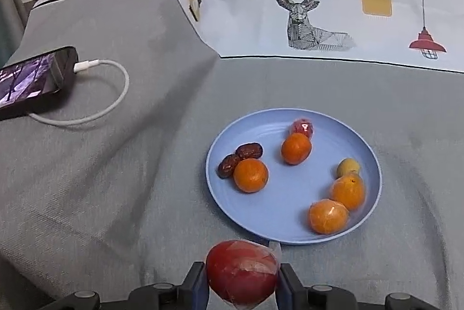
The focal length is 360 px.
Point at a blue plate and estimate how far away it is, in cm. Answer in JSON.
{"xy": [273, 213], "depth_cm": 38.4}
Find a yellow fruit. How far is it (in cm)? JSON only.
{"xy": [349, 165], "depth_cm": 40.1}
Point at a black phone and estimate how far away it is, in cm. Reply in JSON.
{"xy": [30, 85], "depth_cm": 26.1}
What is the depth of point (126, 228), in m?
0.30
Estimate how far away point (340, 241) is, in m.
0.36
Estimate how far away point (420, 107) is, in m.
0.50
